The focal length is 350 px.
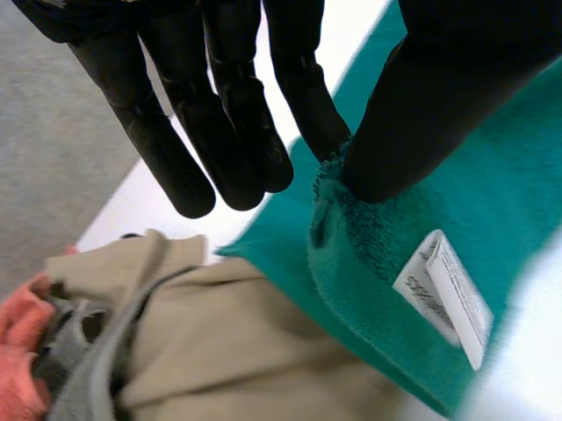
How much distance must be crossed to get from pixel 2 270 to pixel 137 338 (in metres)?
0.43

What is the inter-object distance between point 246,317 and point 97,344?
0.12 m

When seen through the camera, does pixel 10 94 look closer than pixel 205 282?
No

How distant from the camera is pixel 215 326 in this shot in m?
0.26

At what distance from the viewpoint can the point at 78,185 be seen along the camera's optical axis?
592 mm

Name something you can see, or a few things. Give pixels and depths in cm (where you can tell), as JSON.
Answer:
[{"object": "beige cloth", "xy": [247, 352], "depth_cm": 23.9}, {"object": "orange cloth", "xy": [22, 343], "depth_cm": 31.4}, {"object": "label", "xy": [443, 294]}]

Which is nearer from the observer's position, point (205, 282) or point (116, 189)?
point (205, 282)

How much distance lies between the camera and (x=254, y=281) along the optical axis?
28.2 centimetres

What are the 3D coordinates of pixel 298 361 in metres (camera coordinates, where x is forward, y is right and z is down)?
(0.226, 0.011, 0.098)

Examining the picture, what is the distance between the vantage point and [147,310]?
0.29 metres

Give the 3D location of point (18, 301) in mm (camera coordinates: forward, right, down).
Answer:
(333, -256, 86)

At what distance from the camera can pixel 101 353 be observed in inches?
10.16

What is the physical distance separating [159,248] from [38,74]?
37.2cm

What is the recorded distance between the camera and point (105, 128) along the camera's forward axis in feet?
1.96

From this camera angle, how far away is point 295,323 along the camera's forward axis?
0.821 ft

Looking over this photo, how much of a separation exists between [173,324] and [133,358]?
4.2cm

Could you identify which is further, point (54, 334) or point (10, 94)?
point (10, 94)

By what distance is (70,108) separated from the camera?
55.4 cm
